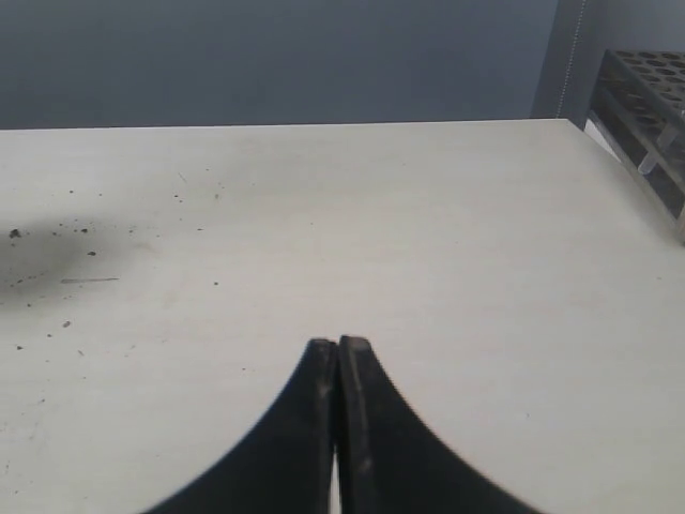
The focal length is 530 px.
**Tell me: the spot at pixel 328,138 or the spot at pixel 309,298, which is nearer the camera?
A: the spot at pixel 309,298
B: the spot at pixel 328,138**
A

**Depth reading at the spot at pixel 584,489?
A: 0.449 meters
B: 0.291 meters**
B

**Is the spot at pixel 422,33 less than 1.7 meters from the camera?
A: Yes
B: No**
A

